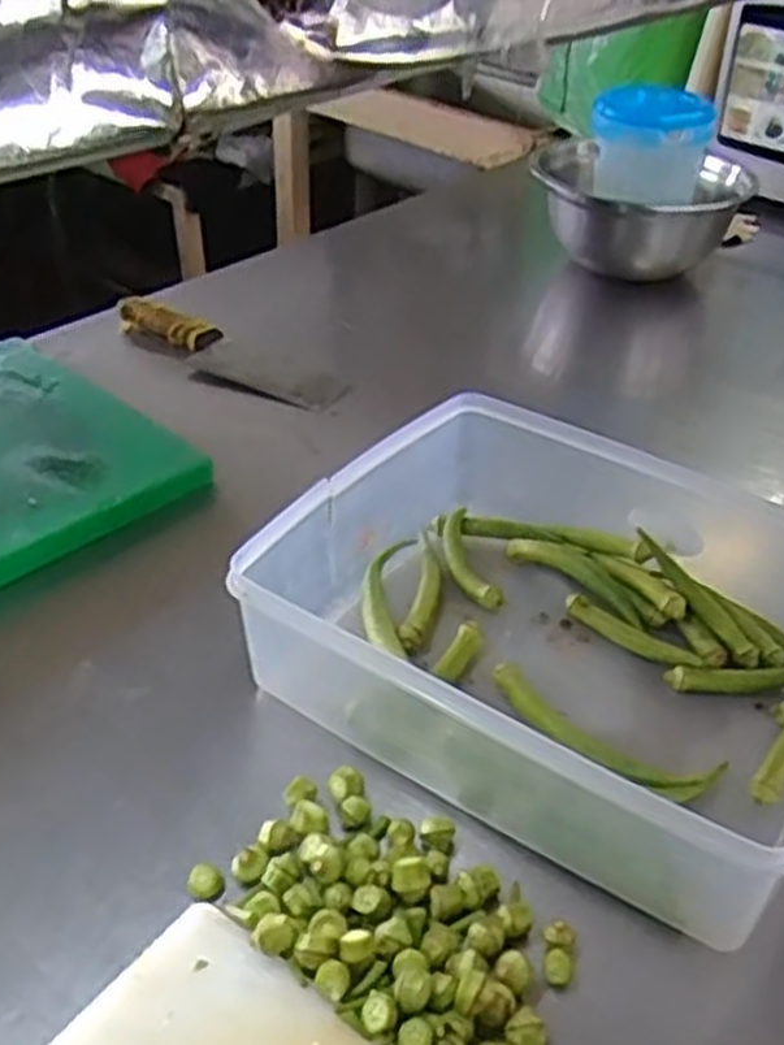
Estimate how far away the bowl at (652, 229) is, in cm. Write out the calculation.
Edges: (530, 167), (756, 193)
Actual size ≈ 28.5 cm
Size in pixels = √((756 − 530)² + (193 − 167)²) = 227 px
Focal length ≈ 980 px
Distance from the camera = focal length × actual size / size in pixels = 980 × 28.5 / 227 = 123.0 cm
